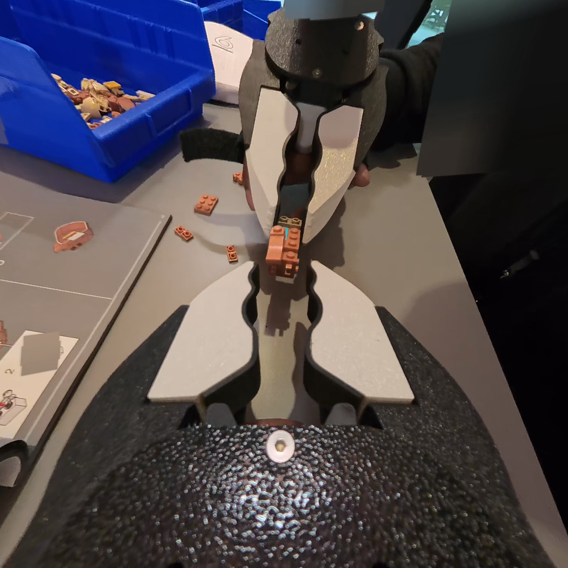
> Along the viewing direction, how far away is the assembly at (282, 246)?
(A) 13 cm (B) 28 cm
(A)
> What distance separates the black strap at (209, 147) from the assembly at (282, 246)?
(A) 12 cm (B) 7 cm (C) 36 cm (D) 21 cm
(A)
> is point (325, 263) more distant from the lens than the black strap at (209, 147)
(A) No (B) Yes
(B)
